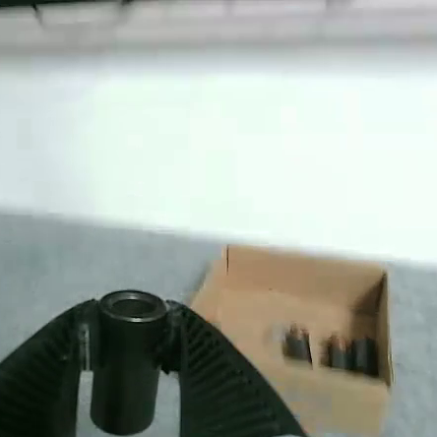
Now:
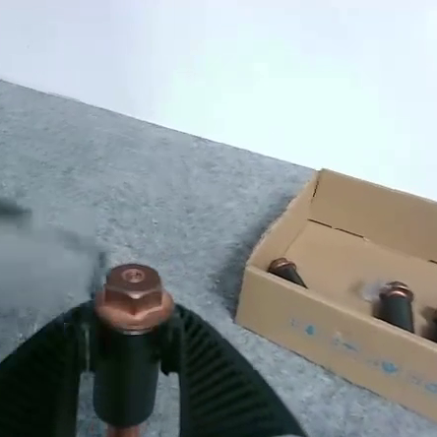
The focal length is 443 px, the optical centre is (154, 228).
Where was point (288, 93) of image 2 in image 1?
[194, 183]
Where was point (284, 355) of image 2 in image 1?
hidden
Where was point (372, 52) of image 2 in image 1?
[247, 147]
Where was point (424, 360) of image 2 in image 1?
[309, 382]
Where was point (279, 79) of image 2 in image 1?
[184, 173]
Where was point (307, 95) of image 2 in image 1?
[208, 183]
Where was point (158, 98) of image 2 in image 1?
[92, 198]
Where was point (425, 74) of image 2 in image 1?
[288, 158]
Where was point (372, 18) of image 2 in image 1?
[241, 123]
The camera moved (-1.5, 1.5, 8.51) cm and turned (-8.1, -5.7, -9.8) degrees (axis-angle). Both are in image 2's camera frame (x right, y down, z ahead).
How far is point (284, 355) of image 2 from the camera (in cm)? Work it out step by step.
Same point in image 1: hidden, so can't triangulate
Depth by eye ≈ 27.3 cm
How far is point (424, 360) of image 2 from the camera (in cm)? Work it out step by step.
Same point in image 1: (309, 382)
Lens distortion: small
Without the rotation = (309, 382) rotated by (8.1, 5.7, 9.8) degrees = (329, 347)
Disparity in x = 329 - 424 = -95 px
Pixels from centre = 329 - 154 = 175 px
Depth = (focal length · move right - pixels from centre · move ahead) / disparity = (443 · (-1.5) - 175 · 8.51) / (-95) = (-664.5 - 1489.25) / (-95) = -2153.75 / (-95) = 22.7 cm
